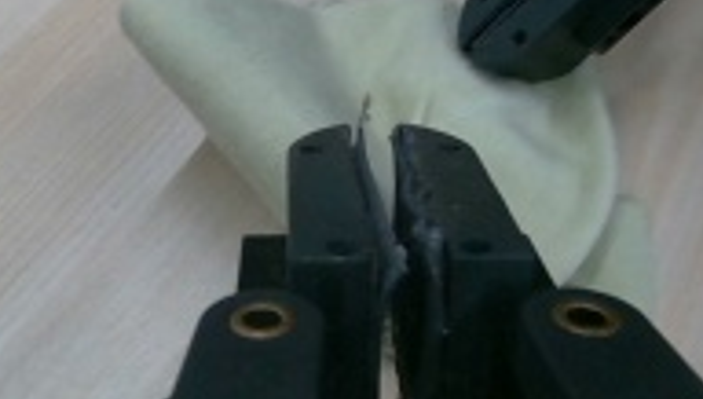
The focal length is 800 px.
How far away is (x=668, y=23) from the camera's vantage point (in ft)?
0.660

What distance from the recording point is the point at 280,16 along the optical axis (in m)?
0.144

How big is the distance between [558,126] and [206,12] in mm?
71

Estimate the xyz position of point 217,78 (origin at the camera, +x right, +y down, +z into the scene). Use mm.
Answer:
(-22, -20, 126)

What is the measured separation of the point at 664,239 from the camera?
178mm

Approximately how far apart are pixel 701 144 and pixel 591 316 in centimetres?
13.8

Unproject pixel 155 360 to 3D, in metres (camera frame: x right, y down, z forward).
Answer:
(-0.039, 0.032, 0.160)

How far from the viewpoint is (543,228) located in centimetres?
14.9

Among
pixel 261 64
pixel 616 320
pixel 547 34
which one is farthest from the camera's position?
pixel 547 34

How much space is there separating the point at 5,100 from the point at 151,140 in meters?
0.037

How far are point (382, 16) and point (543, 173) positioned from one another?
0.145 feet

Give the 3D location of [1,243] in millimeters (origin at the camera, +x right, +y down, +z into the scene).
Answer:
(-75, 9, 167)

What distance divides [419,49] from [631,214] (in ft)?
0.186

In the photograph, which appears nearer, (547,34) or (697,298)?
(547,34)

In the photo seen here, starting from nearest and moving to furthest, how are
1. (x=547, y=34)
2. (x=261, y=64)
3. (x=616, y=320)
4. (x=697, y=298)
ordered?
(x=616, y=320), (x=261, y=64), (x=547, y=34), (x=697, y=298)

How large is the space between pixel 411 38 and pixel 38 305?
94mm

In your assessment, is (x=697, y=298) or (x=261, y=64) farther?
(x=697, y=298)

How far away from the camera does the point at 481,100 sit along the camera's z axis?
6.25 inches

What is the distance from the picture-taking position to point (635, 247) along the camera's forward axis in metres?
0.168

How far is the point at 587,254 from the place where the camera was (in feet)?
0.498

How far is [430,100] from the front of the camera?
0.157m

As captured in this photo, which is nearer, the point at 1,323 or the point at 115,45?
the point at 1,323

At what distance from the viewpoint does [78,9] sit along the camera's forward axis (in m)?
0.192
